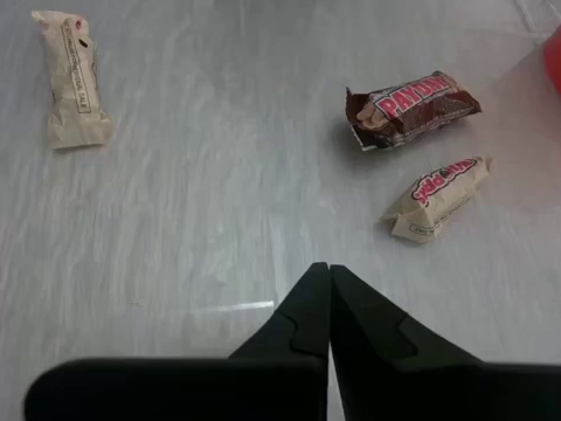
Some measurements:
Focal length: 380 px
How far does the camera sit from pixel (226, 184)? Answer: I'd estimate 7.7 inches.
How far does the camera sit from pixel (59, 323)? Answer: I'd estimate 6.2 inches.
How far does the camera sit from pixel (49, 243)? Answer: I'd estimate 6.6 inches.
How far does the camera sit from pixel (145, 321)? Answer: I'd estimate 6.4 inches.
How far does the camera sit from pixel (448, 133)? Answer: I'd estimate 9.4 inches.
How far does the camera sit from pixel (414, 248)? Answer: I'd estimate 7.9 inches.
